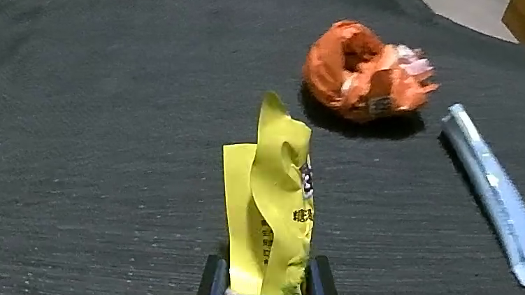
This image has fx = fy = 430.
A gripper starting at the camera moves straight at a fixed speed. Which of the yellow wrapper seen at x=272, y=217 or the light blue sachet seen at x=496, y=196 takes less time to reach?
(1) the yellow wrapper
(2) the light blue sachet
1
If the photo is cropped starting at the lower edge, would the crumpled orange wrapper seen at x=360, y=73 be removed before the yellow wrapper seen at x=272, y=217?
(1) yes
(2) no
2
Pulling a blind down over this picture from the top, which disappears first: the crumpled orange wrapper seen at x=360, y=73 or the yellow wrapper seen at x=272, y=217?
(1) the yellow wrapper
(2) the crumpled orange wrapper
2
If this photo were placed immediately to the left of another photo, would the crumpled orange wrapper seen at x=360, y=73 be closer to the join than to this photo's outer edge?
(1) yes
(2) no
1
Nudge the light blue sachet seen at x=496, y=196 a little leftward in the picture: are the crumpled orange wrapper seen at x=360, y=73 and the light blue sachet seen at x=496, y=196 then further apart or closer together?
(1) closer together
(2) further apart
1
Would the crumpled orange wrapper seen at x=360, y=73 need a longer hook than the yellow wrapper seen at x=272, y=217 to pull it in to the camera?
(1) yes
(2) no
1
